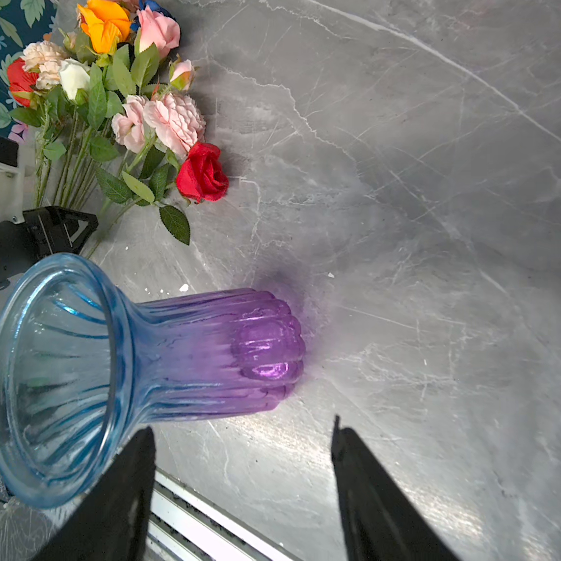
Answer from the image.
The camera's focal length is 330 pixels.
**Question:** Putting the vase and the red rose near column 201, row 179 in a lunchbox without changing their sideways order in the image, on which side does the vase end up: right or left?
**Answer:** Left.

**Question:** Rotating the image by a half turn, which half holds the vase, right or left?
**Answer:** Right.

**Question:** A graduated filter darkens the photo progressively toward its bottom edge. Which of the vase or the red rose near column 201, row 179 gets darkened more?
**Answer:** The vase.

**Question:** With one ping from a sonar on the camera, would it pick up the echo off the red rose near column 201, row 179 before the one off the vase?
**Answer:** No.

